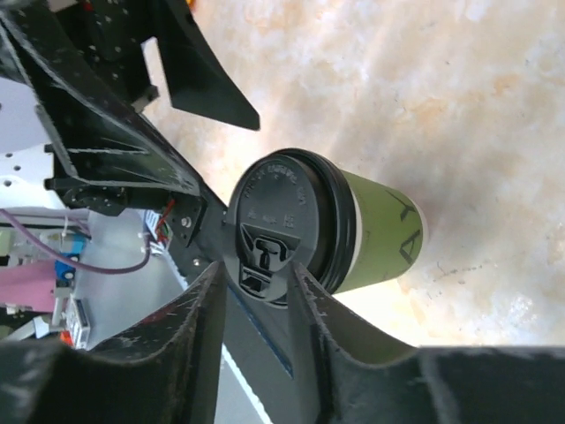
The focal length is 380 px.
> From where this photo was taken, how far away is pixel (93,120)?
8.3 inches
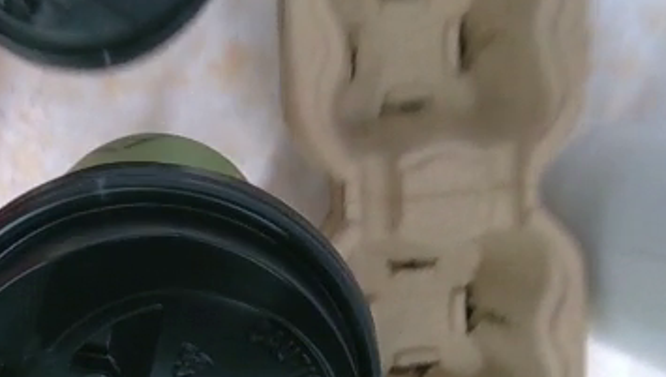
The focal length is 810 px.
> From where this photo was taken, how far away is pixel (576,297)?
12.7 inches
